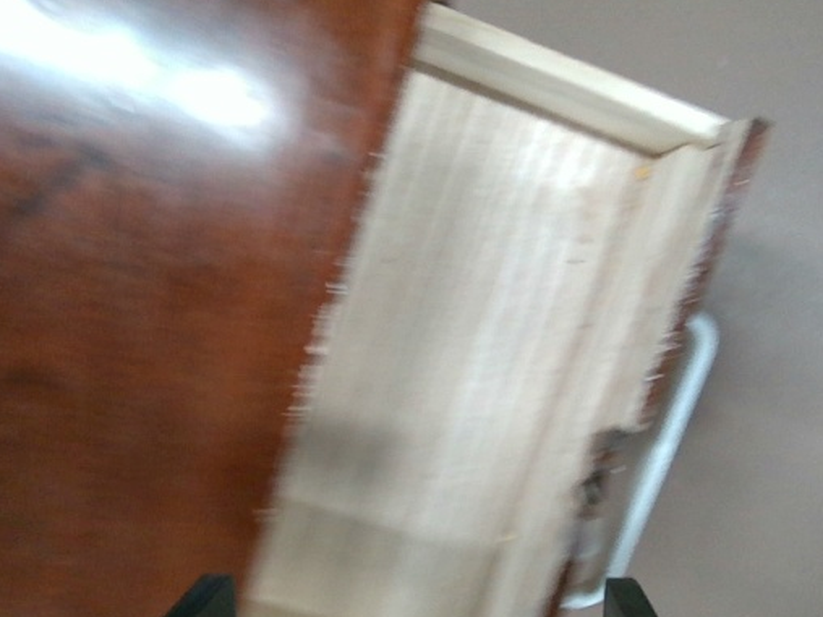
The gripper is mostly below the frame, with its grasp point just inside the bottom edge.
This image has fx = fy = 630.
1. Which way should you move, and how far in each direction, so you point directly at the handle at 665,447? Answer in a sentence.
Jog 115 mm to the right and 10 mm up.
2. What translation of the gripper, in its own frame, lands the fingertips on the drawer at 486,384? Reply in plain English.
Should be 26 mm to the right, 39 mm up and 193 mm forward.
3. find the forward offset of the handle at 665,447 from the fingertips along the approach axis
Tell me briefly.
About 157 mm.
